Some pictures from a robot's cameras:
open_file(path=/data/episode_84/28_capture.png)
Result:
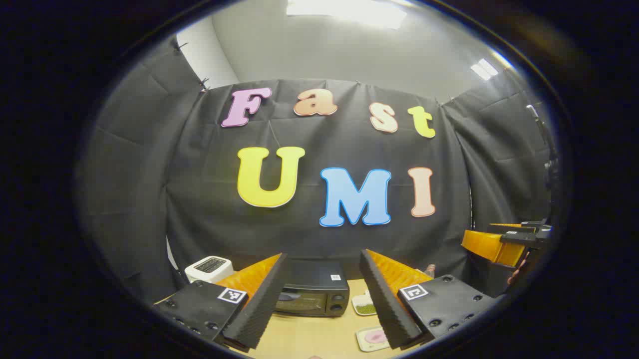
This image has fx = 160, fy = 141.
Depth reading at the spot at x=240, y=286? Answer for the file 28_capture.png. Seen from the camera, the spot at x=240, y=286 lies at a depth of 3.0 inches.
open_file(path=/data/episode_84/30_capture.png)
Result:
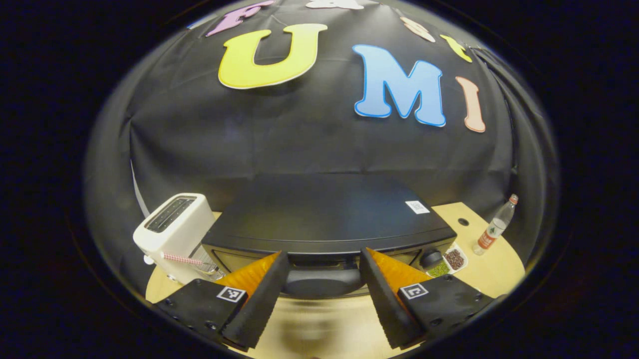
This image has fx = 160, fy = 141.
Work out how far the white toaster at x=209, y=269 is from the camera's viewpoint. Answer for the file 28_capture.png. The white toaster at x=209, y=269 lies at roughly 16.9 inches from the camera.
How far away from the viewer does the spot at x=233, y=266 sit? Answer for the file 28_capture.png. The camera is separated from the spot at x=233, y=266 by 25.9 inches.
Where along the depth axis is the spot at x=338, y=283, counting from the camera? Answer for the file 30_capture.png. The spot at x=338, y=283 appears at a camera distance of 4.8 inches.
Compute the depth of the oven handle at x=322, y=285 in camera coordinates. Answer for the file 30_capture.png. The depth of the oven handle at x=322, y=285 is 4.8 inches.
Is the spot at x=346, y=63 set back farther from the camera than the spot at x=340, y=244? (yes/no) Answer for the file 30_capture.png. yes
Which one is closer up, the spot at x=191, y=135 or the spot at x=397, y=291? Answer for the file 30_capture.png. Between the spot at x=191, y=135 and the spot at x=397, y=291, the lens is nearest to the spot at x=397, y=291.
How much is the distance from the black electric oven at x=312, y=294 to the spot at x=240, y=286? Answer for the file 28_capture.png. A string stretched from the black electric oven at x=312, y=294 to the spot at x=240, y=286 would measure 16.5 inches.
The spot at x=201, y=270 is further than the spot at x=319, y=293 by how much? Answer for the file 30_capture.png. The camera's distance to the spot at x=201, y=270 is greater than its distance to the spot at x=319, y=293 by 2.5 inches.
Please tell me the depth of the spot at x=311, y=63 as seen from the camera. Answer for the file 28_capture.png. Measured from the camera, the spot at x=311, y=63 is 59.9 inches away.
